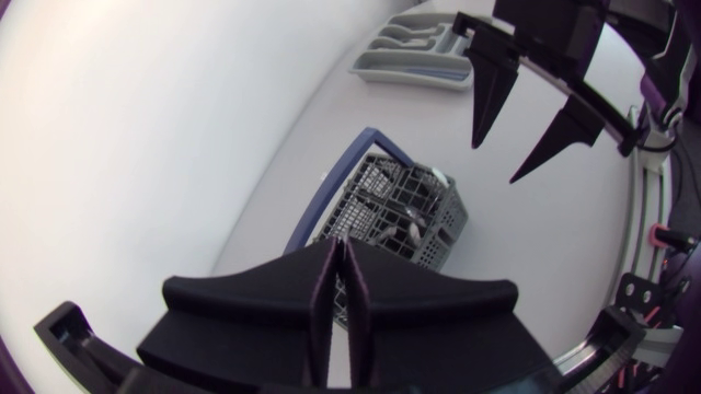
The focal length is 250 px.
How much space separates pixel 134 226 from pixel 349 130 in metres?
0.687

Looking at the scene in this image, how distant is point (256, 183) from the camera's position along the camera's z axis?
30.84 inches

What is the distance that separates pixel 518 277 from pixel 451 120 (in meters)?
0.312

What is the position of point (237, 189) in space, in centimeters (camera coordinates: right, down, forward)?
(-32.8, 3.6, 74.4)

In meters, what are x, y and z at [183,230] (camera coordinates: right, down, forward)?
(-0.486, 0.161, 0.649)

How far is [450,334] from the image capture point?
0.037m

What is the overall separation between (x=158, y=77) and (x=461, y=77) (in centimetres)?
75.8

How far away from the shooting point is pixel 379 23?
0.938 metres

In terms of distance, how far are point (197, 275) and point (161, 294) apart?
165mm

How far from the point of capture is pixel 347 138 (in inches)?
23.87

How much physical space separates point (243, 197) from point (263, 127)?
23.5 centimetres

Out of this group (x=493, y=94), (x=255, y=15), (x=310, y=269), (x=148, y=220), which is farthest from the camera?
(x=255, y=15)

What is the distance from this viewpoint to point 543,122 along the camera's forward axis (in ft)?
1.039

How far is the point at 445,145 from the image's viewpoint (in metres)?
0.430

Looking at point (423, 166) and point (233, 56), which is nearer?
point (423, 166)

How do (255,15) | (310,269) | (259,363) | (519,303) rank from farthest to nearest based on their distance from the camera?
(255,15), (519,303), (310,269), (259,363)

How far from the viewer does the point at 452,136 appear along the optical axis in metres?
0.428

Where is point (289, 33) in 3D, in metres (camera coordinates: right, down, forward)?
(-0.167, -0.480, 0.709)

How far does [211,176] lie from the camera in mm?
680

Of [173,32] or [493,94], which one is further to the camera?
[173,32]

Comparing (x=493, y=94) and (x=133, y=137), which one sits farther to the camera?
(x=133, y=137)

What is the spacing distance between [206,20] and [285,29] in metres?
0.265

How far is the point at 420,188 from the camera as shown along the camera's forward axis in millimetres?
290
